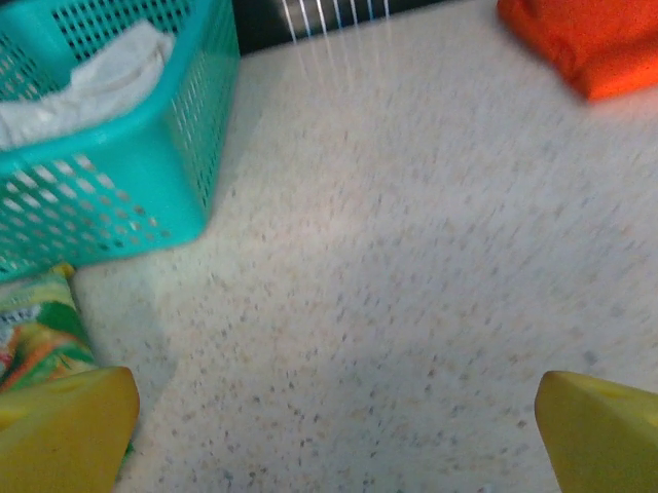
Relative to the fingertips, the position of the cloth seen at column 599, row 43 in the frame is higher.
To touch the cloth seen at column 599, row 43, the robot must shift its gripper 18.6 cm to the right, 7.3 cm up and 25.1 cm forward.
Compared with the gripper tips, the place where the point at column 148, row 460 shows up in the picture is lower.
